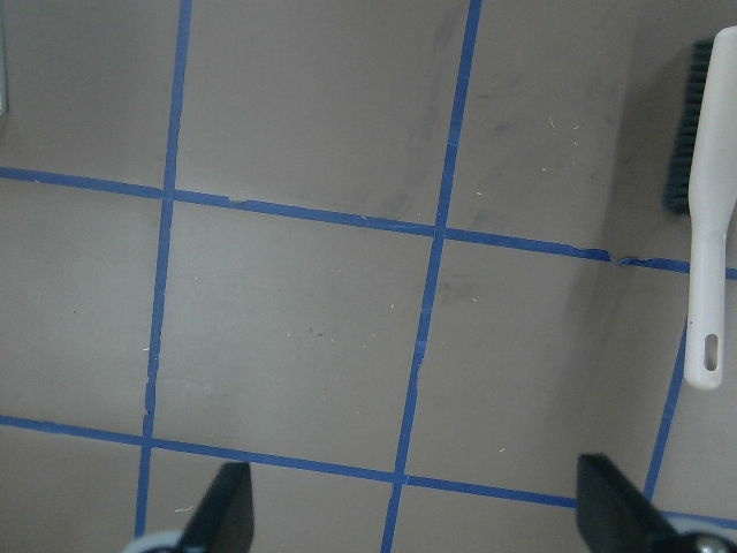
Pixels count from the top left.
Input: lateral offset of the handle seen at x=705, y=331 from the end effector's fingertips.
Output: Right: 23.7 centimeters.
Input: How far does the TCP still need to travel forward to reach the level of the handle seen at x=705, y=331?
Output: Roughly 24.3 centimeters.
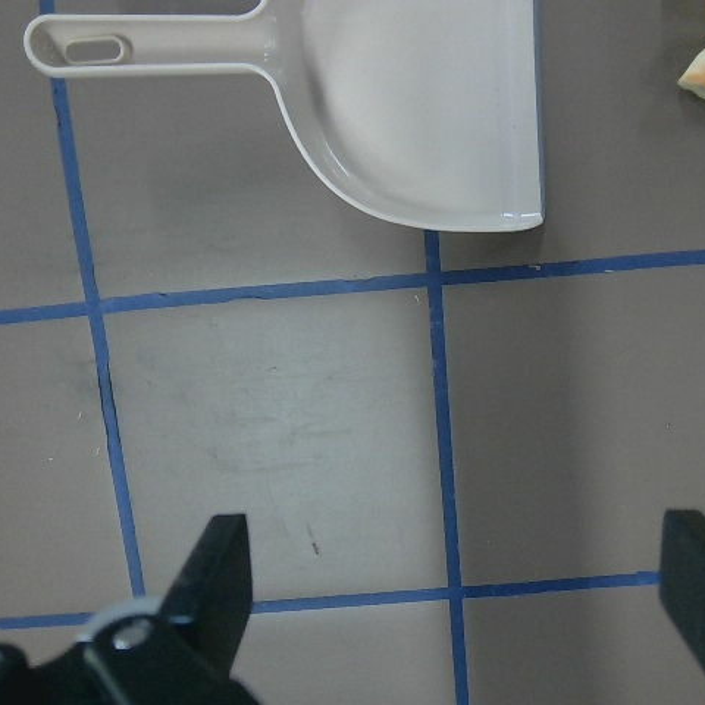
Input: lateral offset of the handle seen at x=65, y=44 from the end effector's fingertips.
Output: Left: 19.7 centimeters.
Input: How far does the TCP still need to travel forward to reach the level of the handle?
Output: Roughly 23.5 centimeters.
